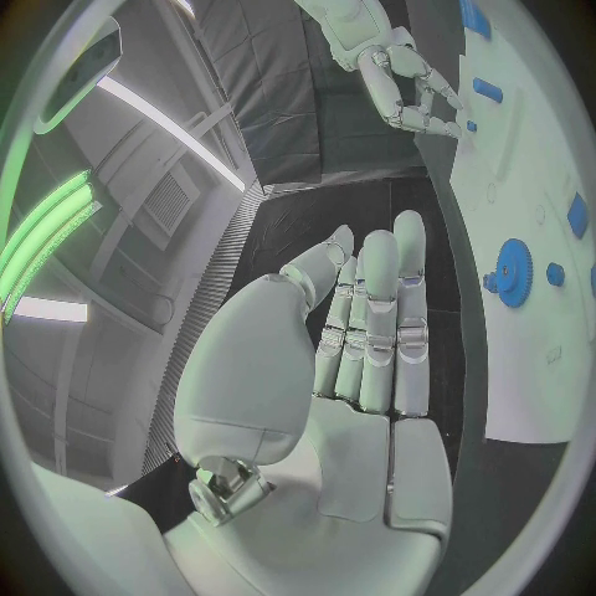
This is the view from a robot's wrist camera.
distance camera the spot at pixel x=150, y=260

About 4.2 feet from the camera.

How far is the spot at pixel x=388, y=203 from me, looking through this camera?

Around 3.0 feet.

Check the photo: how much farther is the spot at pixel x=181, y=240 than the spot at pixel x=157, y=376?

My estimate is 1.4 feet.

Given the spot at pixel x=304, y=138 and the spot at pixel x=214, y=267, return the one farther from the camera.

The spot at pixel x=214, y=267 is the farther one.

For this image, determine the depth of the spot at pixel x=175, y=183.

About 4.5 feet.

